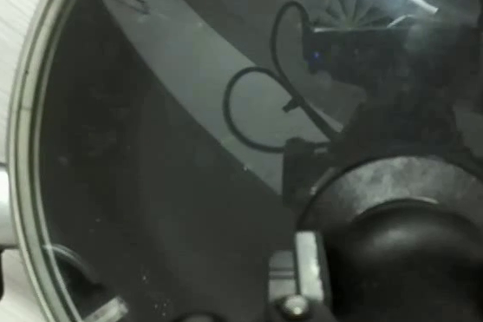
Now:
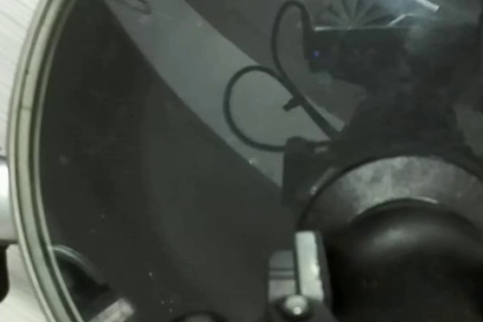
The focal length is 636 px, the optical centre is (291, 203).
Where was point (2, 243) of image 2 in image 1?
out of view
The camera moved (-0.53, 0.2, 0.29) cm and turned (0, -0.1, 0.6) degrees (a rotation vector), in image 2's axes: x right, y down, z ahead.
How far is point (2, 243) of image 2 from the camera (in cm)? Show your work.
Same point in image 1: out of view, so can't triangulate
Depth by eye ≈ 22.8 cm
